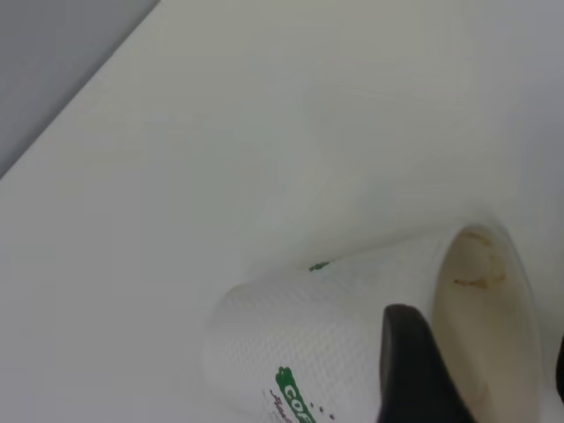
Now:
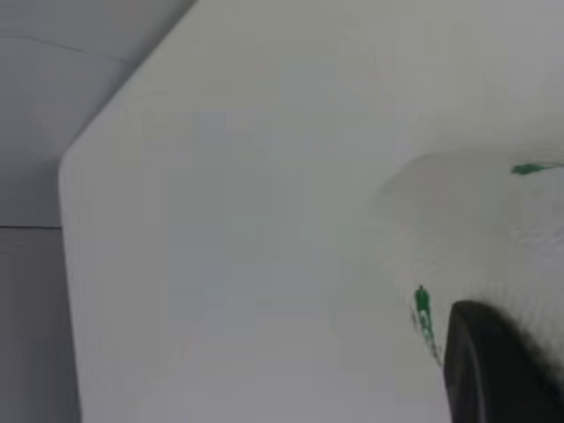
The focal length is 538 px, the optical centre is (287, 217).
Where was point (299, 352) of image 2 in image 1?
out of view
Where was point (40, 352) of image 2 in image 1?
out of view
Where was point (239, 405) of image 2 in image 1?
out of view
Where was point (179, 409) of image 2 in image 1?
out of view
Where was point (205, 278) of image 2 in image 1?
[71, 403]
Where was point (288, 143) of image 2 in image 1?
[136, 269]
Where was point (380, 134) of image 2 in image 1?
[210, 256]
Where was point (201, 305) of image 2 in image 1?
out of view
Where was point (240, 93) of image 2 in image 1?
[88, 228]
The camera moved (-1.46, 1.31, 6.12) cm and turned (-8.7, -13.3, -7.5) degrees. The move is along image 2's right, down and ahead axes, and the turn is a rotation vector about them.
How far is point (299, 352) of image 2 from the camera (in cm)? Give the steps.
Match in image 1: out of view, so can't triangulate
Depth by eye: about 29.1 cm
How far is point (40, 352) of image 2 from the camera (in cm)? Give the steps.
Match in image 1: out of view, so can't triangulate
Depth by eye: about 67.8 cm
